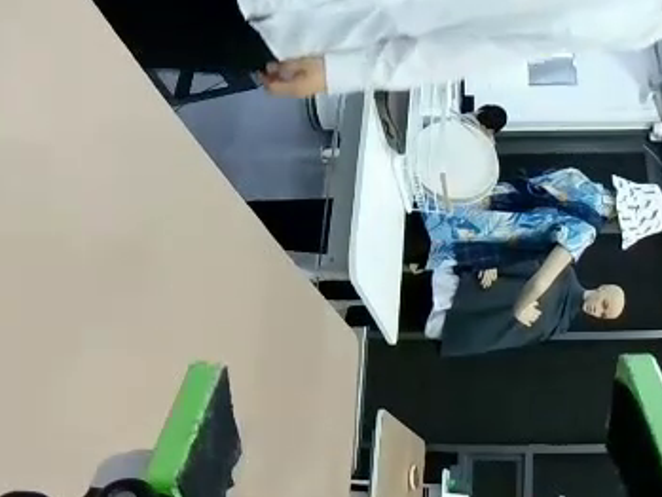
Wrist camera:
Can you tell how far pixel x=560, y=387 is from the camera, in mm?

4493 mm.

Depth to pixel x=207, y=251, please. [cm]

67.4 cm.

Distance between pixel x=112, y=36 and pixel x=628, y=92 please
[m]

4.918 m.

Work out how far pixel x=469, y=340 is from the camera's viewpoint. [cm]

307.4 cm.

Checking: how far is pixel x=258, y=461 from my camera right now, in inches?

31.6 in.

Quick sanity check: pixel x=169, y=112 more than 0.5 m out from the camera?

Yes.

